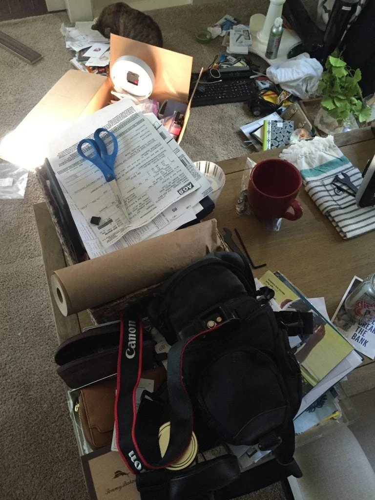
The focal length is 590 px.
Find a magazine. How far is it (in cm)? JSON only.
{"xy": [336, 371], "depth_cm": 96.6}
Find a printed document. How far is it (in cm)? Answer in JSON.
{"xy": [136, 180], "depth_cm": 111.1}
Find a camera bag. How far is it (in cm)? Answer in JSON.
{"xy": [212, 366], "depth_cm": 84.6}
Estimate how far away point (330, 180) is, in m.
1.16
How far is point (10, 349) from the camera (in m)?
1.48
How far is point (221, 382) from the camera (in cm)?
83.4
